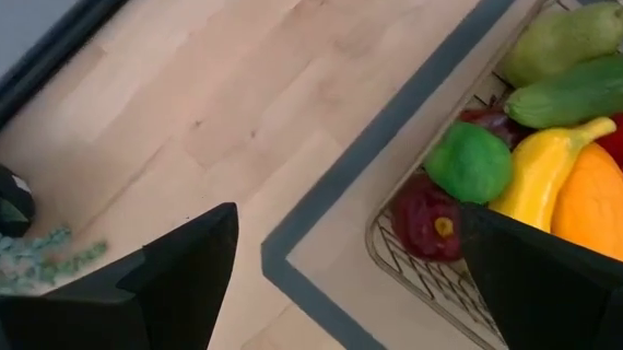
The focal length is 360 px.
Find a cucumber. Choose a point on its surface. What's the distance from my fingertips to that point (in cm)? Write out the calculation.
Where the fingertips would meet: pixel (347, 218), depth ≈ 11.0 cm
Cucumber: pixel (611, 83), depth ≈ 23.9 cm
Ahead = object depth − fingertip depth = 23.9 − 11.0 = 12.9 cm
Right of the fingertips ≈ 19.3 cm
Down from the fingertips ≈ -6.9 cm
Total distance = √(ahead² + right² + down²) = √(12.9² + 19.3² + (-6.9)²) = 24.2 cm
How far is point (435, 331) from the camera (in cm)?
33.3
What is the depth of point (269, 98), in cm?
32.9
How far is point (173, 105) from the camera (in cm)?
32.5
